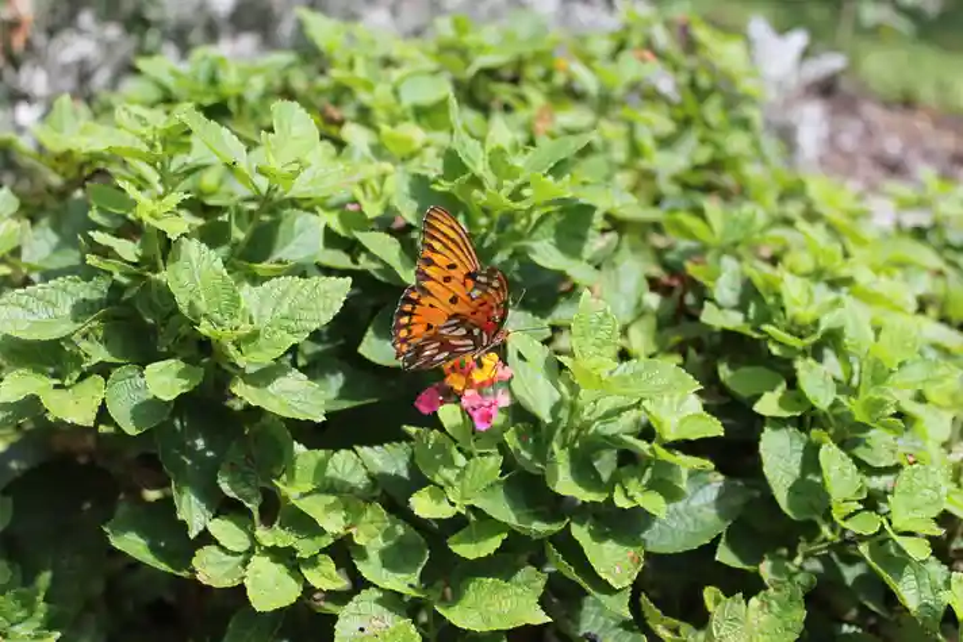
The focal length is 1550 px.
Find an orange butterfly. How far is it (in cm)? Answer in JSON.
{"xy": [448, 300], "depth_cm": 53.1}
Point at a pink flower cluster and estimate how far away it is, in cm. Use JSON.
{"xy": [471, 389], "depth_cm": 53.5}
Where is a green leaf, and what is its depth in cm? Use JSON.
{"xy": [194, 465], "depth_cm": 53.7}
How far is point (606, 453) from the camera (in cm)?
54.6
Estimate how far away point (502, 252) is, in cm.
58.2
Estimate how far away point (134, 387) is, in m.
0.521
